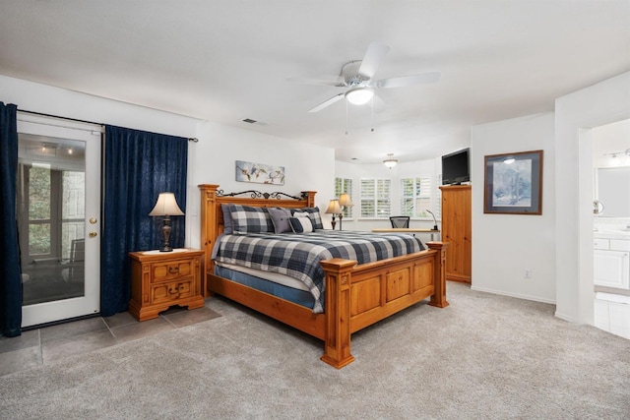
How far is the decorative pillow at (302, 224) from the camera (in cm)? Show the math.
Edge pixels: (289, 225), (313, 225)
True size ~ 34.1 cm
Size in the image = 313 - 289 = 24 px
Focal length ~ 300 px
Depth = focal length * true size / size in the image = 300 * 34.1 / 24 = 426.2 cm
